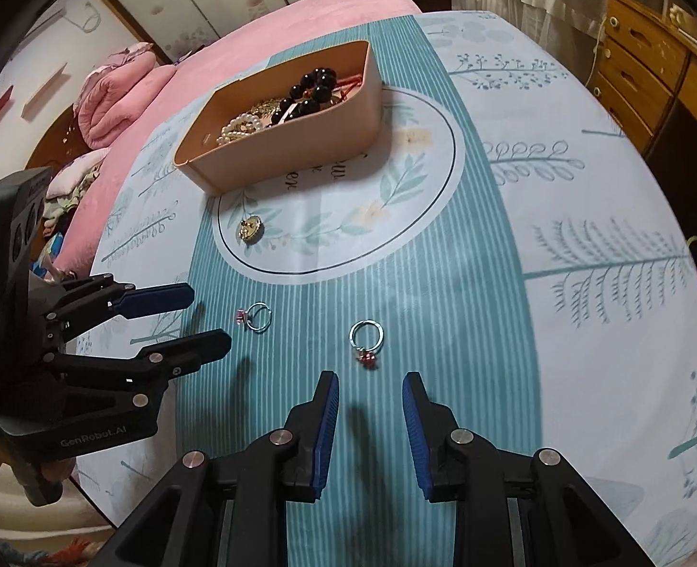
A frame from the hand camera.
Depth to the pink stone at (255, 317), please. Roughly is fine. Tell me briefly.
Answer:
Its depth is about 202 millimeters.
Depth to the gold round brooch at (249, 228), please. Roughly is fine. Tell me briefly.
Answer:
Its depth is about 229 millimeters.
Depth to the red stone at (365, 341), please. Roughly is fine. Tell me briefly.
Answer:
Its depth is about 169 millimeters.
Depth to the pink box at (308, 140), please. Roughly is fine. Tell me briefly.
Answer:
Its depth is about 209 millimeters.
